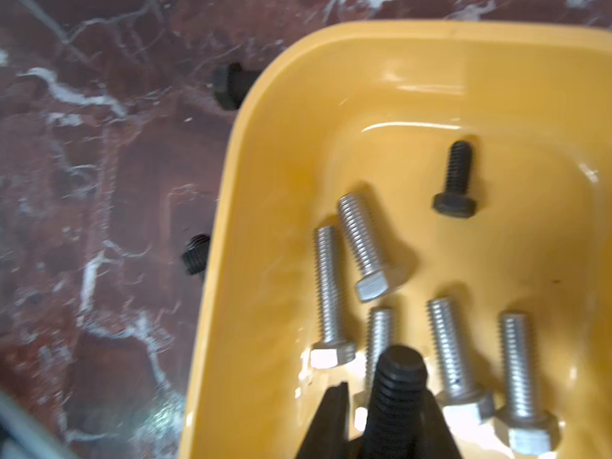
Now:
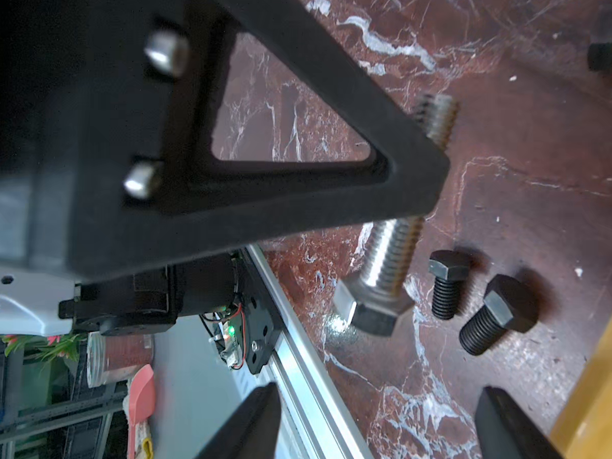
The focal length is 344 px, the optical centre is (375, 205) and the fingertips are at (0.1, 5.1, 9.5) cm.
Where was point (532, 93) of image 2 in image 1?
[203, 130]
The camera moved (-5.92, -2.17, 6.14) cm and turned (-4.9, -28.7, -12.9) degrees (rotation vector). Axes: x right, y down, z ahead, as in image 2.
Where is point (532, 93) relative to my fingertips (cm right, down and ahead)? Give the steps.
Same point in image 1: (203, 130)
Lens distortion: small
Without the rotation = (203, 130) rotated by (4.9, 28.7, 12.9) degrees = (407, 92)
Shift in x = 407 - 532 = -125 px
Pixels from centre = 407 - 375 = 32 px
Depth = (focal length · move right - pixels from centre · move ahead) / shift = (344 · (-5.92) - 32 · 6.14) / (-125) = (-2036.48 - 196.48) / (-125) = -2232.96 / (-125) = 17.9 cm
Right of the camera ≈ 8.2 cm
Down from the camera ≈ -5.4 cm
Offset = (right, down, depth) - fingertips = (8.2, -5.4, 17.9) - (0.1, 5.1, 9.5) = (8.1, -10.5, 8.4) cm
Is that point where the fingertips would close? no
